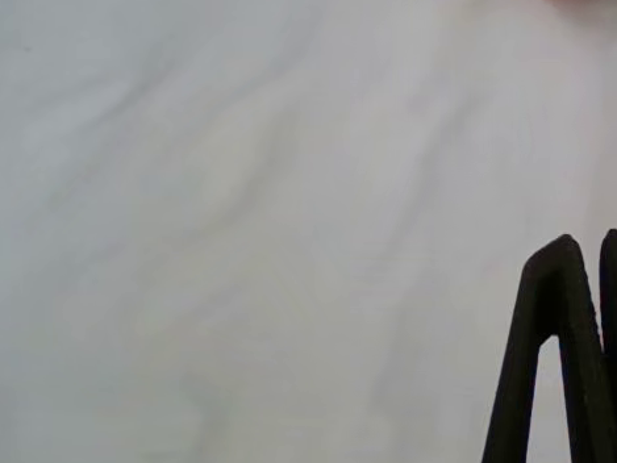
Measure how far the surface at (76,442) and the surface at (128,176) are from each other.
1: 63 mm
2: 20 mm
3: 111 mm
4: 35 mm
Answer:
3
depth from camera for the surface at (526,33)
1: 591 mm
2: 375 mm
Answer:
2
what depth is the surface at (76,442) at
1: 192 mm
2: 328 mm
Answer:
2
Which is further into the scene, the surface at (199,459) or the surface at (128,176)?
1: the surface at (199,459)
2: the surface at (128,176)
Answer:
2
Give me the depth of the surface at (79,0).
1: 437 mm
2: 222 mm
3: 864 mm
Answer:
1
